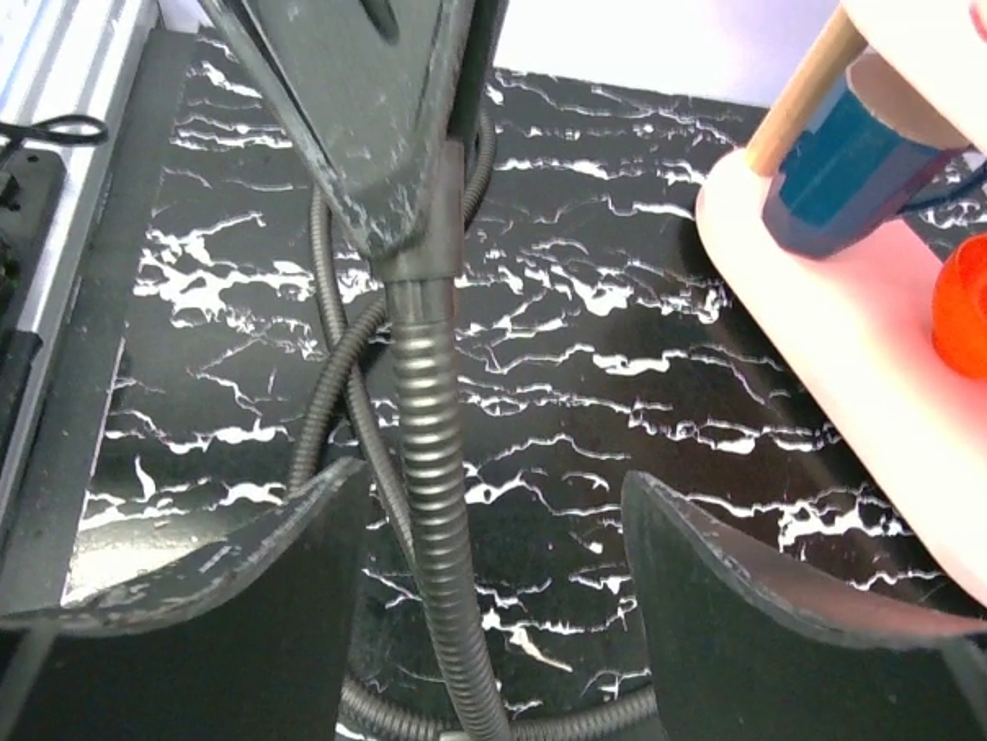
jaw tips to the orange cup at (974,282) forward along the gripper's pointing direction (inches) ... 9.6
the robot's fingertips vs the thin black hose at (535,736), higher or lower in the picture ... higher
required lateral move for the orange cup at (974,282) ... right
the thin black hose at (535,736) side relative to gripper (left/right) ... right
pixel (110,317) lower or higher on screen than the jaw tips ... higher
